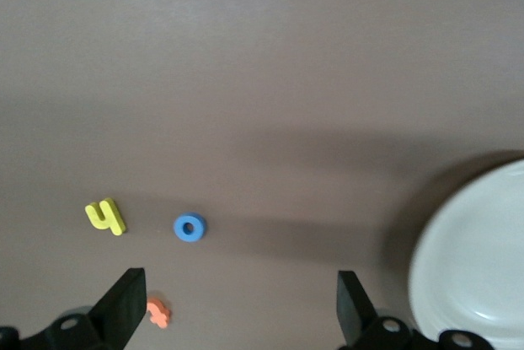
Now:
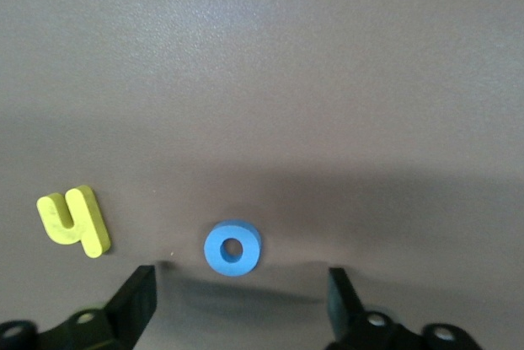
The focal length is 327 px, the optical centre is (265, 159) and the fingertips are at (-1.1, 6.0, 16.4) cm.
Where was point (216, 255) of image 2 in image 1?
[180, 232]
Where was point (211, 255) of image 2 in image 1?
[178, 232]
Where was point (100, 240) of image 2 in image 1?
[120, 226]
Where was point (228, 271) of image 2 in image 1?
[188, 239]
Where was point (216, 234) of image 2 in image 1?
[179, 221]
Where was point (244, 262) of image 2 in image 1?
[196, 234]
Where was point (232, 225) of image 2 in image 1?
[187, 216]
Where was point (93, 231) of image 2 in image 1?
[116, 222]
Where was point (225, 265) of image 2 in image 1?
[186, 236]
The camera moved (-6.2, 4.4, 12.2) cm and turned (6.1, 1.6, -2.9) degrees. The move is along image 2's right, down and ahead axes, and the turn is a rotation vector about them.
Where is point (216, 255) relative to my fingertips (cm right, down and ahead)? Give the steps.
Match in image 1: (180, 232)
Lens distortion: small
With the camera's turn undone = (180, 232) rotated by (-6.1, -1.6, 2.9) degrees = (163, 265)
Disparity in x = 163 - 216 = -53 px
Pixels from centre = 163 - 265 = -102 px
Depth = (focal length * move right - pixels from centre * move ahead) / disparity = (327 * (-6.2) - (-102) * 12.2) / (-53) = (-2027.4 - (-1244.4)) / (-53) = -783 / (-53) = 14.8 cm
Right of the camera = (x - centre x) * depth / focal length = (216 - 265) * 14.8 / 327 = -2.2 cm
Down from the camera = (y - centre y) * depth / focal length = (255 - 159) * 14.8 / 327 = 4.3 cm
Offset = (right, down, depth) - fingertips = (-2.2, 4.3, 14.8) - (-1.1, 6.0, 16.4) = (-1.1, -1.7, -1.6) cm
Is that point where the fingertips would close? maybe
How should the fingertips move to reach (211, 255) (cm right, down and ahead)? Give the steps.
Match in image 1: (178, 232)
Lens distortion: small
With the camera's turn undone = (178, 232) rotated by (-6.1, -1.6, 2.9) degrees = (161, 265)
Disparity in x = 161 - 211 = -50 px
Pixels from centre = 161 - 265 = -104 px
Depth = (focal length * move right - pixels from centre * move ahead) / disparity = (327 * (-6.2) - (-104) * 12.2) / (-50) = (-2027.4 - (-1268.8)) / (-50) = -758.6 / (-50) = 15.2 cm
Right of the camera = (x - centre x) * depth / focal length = (211 - 265) * 15.2 / 327 = -2.5 cm
Down from the camera = (y - centre y) * depth / focal length = (255 - 159) * 15.2 / 327 = 4.5 cm
Offset = (right, down, depth) - fingertips = (-2.5, 4.5, 15.2) - (-1.1, 6.0, 16.4) = (-1.4, -1.5, -1.2) cm
Is that point where the fingertips would close? maybe
